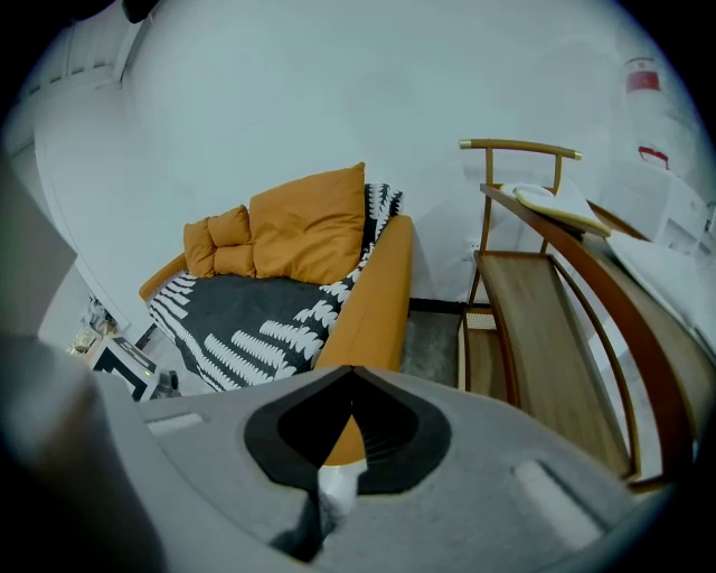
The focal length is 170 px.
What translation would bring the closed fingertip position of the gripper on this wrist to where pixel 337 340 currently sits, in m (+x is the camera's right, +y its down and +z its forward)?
(-0.017, 0.028, 0.119)

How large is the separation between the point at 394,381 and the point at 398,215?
0.594m

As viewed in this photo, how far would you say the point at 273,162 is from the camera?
1.945 ft

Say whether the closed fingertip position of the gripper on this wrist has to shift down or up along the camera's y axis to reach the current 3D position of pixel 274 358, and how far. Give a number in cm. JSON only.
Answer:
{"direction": "down", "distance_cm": 12.6}

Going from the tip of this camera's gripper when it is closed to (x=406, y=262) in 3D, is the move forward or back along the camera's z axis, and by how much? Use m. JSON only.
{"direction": "forward", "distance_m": 0.264}

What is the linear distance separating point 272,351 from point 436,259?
0.674m

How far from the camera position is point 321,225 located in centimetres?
49.5

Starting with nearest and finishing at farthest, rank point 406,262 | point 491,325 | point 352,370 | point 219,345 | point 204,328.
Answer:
point 352,370
point 406,262
point 219,345
point 204,328
point 491,325

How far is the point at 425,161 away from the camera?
0.462 metres

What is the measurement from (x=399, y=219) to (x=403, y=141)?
0.262m

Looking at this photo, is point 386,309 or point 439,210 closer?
point 386,309

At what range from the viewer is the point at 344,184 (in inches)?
17.80

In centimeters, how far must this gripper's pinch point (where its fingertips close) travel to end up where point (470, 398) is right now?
7.6

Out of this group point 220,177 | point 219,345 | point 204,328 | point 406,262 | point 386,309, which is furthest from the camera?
point 220,177

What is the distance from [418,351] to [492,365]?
0.326 m

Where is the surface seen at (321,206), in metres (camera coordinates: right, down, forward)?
(-0.099, -0.227, 0.479)

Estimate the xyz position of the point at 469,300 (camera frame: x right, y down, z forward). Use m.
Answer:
(0.480, 0.077, 0.630)

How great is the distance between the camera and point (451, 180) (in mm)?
471

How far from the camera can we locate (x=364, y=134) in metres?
0.460

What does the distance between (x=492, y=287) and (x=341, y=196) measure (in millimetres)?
480

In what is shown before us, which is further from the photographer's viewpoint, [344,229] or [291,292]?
[291,292]

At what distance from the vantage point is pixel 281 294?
0.562m

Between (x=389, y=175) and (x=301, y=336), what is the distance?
1.866 feet

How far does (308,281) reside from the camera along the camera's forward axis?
1.900 ft

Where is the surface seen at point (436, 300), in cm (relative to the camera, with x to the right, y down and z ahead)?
(41.4, 9.3, 80.2)

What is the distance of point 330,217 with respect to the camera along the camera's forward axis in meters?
0.481

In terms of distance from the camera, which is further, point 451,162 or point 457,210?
point 457,210
